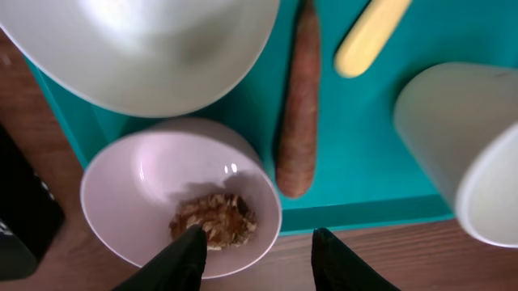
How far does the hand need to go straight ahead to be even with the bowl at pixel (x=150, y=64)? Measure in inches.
3.1 in.
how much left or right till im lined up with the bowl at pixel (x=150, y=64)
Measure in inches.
Left 2.3 in.
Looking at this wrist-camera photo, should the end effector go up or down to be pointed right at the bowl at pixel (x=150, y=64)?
Up.
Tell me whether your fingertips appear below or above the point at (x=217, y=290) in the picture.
Above.
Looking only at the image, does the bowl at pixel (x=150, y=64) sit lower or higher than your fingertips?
Higher.
